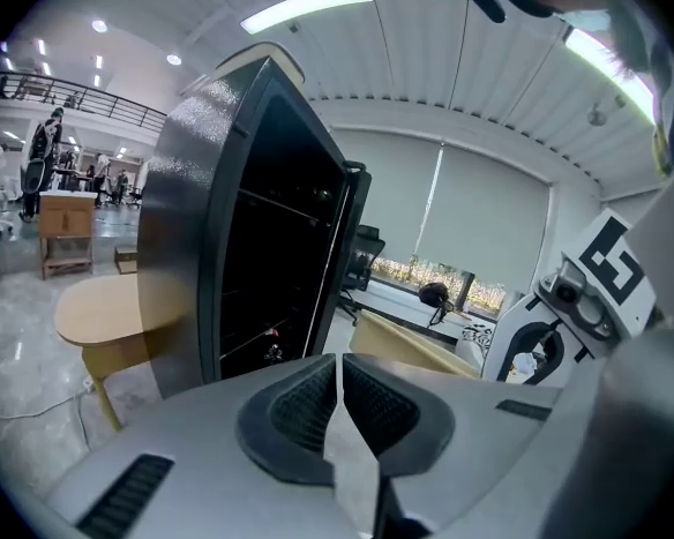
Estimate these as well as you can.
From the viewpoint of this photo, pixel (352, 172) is 0.38m away.
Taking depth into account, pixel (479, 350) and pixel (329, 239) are 1.62m apart.
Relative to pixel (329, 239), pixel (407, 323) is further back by 1.40m.
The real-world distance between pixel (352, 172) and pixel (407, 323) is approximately 1.80m.
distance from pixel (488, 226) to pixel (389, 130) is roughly 1.62m
